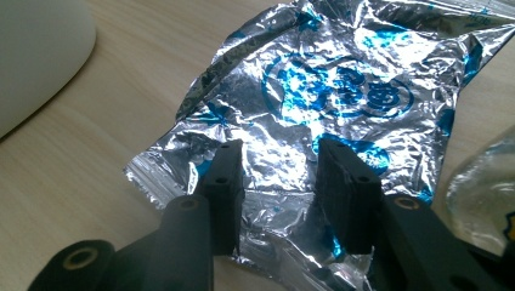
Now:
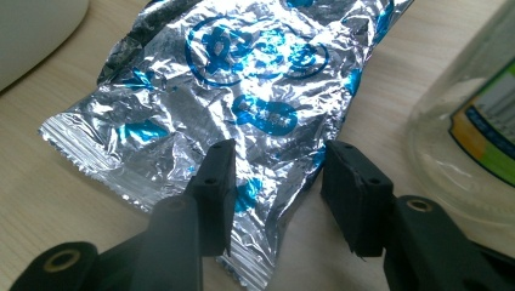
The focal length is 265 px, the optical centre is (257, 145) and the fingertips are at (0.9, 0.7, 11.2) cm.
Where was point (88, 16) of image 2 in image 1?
[94, 54]
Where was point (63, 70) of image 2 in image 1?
[63, 115]
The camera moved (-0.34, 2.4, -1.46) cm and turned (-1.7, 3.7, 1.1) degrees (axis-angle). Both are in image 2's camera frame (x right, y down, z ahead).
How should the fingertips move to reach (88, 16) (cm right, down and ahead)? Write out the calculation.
Match in image 1: (94, 54)
Lens distortion: small
Corrected for the turn = (94, 54) rotated by (1.7, -3.7, -1.1) degrees = (65, 44)
Parallax in y = 44 - 16 = 28 px
Pixels from centre = 44 - 145 = -101 px
Depth = (focal length * move down - pixels from centre * move ahead) / parallax = (265 * 2.4 - (-101) * (-1.46)) / 28 = (636 - 147.46) / 28 = 488.54 / 28 = 17.4 cm
Right of the camera ~ -11.2 cm
Down from the camera ~ -8.6 cm
From the fingertips = (right, down, depth) - fingertips = (-11.2, -8.6, 17.4) - (0.9, 0.7, 11.2) = (-12.1, -9.3, 6.2) cm
Between the fingers? no
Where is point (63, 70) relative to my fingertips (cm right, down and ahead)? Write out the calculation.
Match in image 1: (63, 115)
Lens distortion: small
Corrected for the turn = (63, 115) rotated by (1.7, -3.7, -1.1) degrees = (34, 109)
Parallax in y = 109 - 70 = 39 px
Pixels from centre = 109 - 145 = -36 px
Depth = (focal length * move down - pixels from centre * move ahead) / parallax = (265 * 2.4 - (-36) * (-1.46)) / 39 = (636 - 52.56) / 39 = 583.44 / 39 = 15.0 cm
Right of the camera = (x - centre x) * depth / focal length = (63 - 257) * 15.0 / 265 = -11.0 cm
Down from the camera = (y - centre y) * depth / focal length = (70 - 145) * 15.0 / 265 = -4.2 cm
From the fingertips = (right, down, depth) - fingertips = (-11.0, -4.2, 15.0) - (0.9, 0.7, 11.2) = (-11.9, -4.9, 3.8) cm
Between the fingers? no
